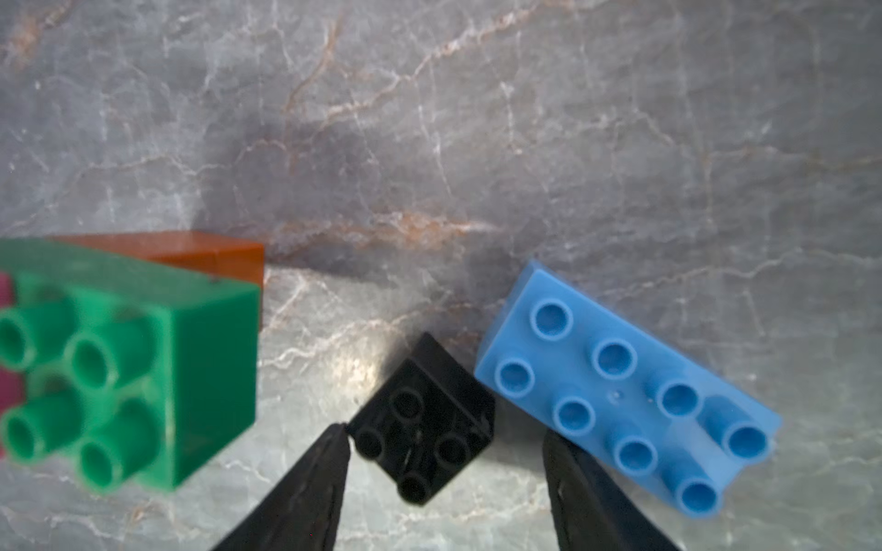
lateral move to align with the light blue brick located at (583, 370) - right: 3 cm
lateral move to align with the green brick located at (130, 339) - left: 5 cm
vertical error from the tool axis to the light blue brick located at (583, 370), wrist view - up: 3 cm
gripper line to the green brick located at (130, 339), vertical (wrist cam) - up: 6 cm
